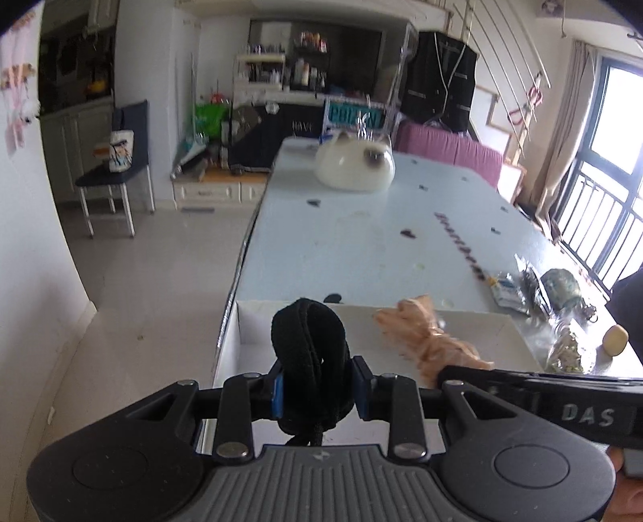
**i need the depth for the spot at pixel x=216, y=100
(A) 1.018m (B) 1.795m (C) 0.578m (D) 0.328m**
B

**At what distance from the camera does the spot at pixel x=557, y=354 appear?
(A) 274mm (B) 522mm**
A

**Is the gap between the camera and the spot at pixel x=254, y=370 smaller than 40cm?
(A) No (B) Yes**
B

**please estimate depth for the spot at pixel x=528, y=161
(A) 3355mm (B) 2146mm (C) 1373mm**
B

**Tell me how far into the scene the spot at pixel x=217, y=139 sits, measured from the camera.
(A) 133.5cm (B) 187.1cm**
B

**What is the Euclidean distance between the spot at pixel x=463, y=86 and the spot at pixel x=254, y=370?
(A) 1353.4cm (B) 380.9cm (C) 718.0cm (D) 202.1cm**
D

